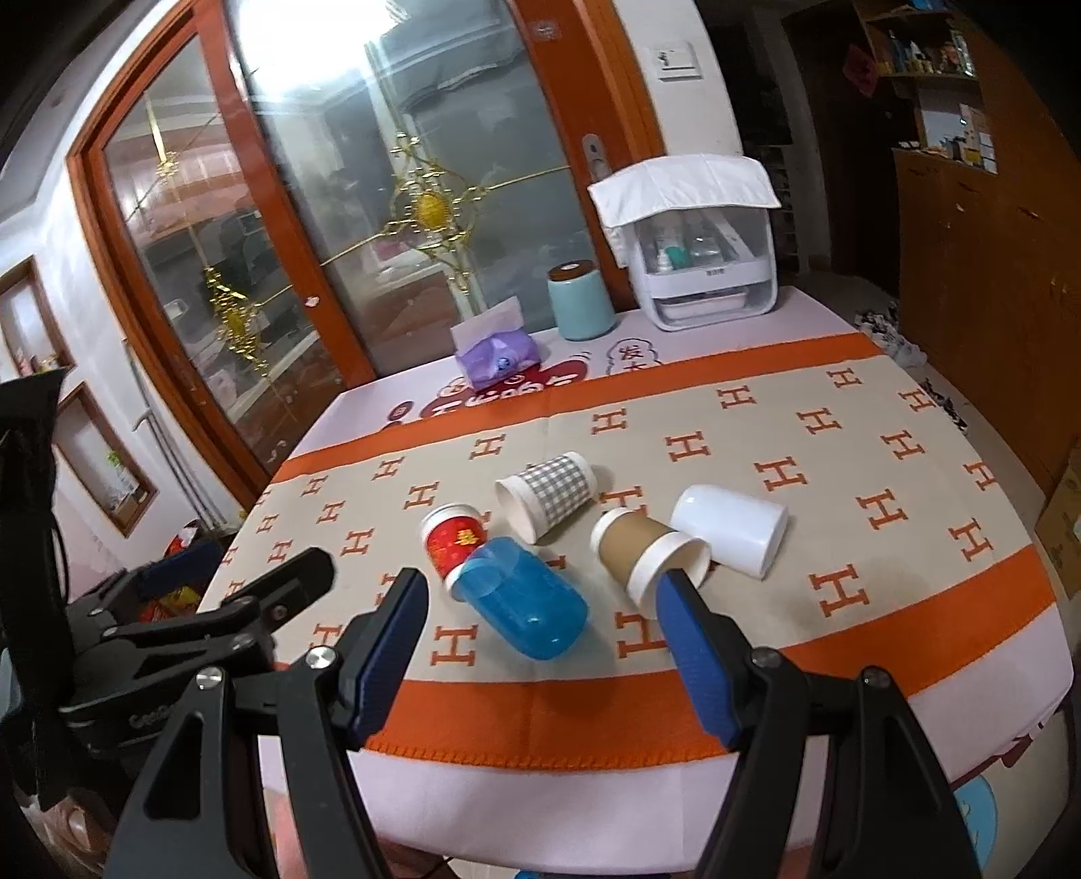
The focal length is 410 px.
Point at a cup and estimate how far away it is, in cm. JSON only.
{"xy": [632, 544], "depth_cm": 30.9}
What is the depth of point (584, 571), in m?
0.38
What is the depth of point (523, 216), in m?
0.73
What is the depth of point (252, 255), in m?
0.80
